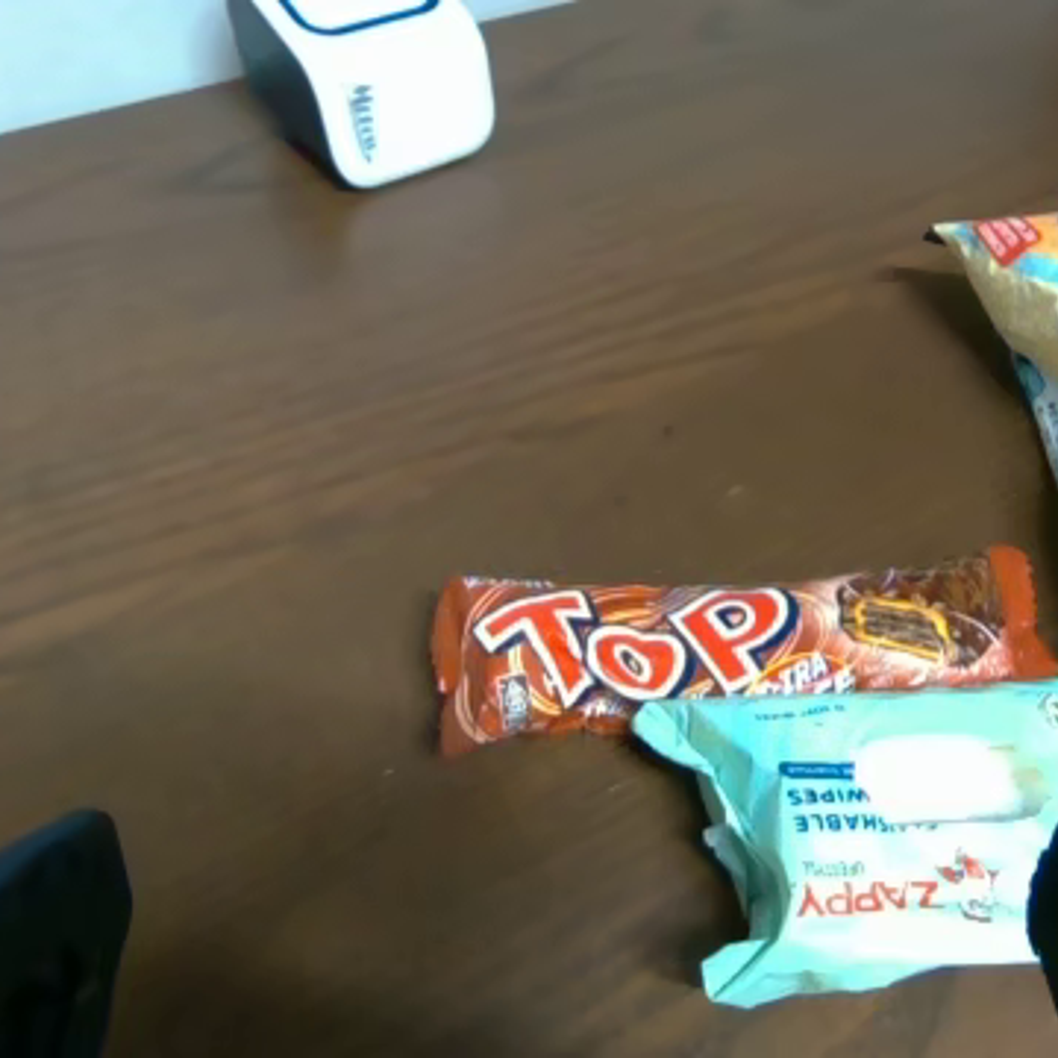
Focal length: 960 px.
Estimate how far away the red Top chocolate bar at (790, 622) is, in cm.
27.4
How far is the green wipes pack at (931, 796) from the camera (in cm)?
20.7
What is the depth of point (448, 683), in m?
0.262
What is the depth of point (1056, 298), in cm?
32.0
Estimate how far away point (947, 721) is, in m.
0.223
